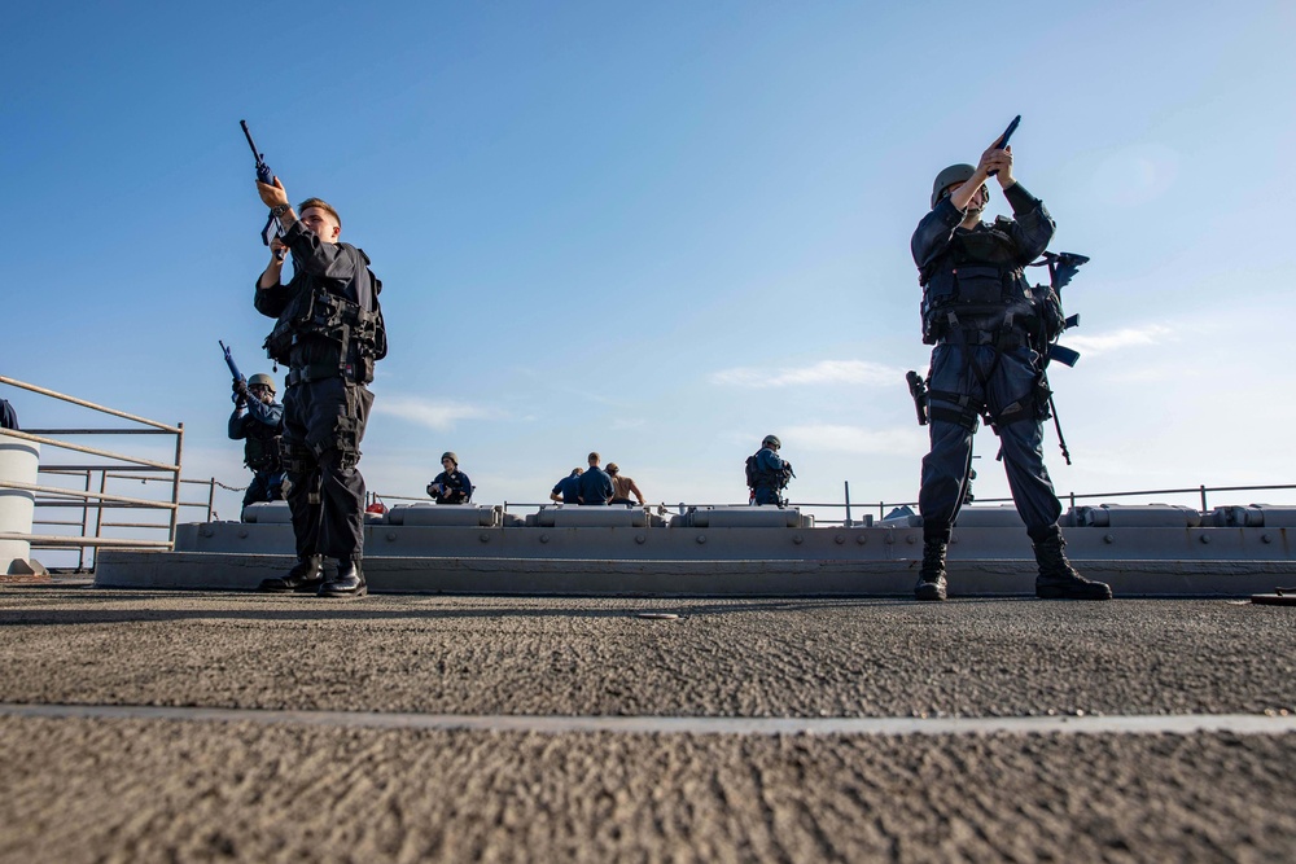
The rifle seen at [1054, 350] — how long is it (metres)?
0.97 m
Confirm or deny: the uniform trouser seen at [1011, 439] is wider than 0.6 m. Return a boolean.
False
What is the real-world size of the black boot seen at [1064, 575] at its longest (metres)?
0.35 m
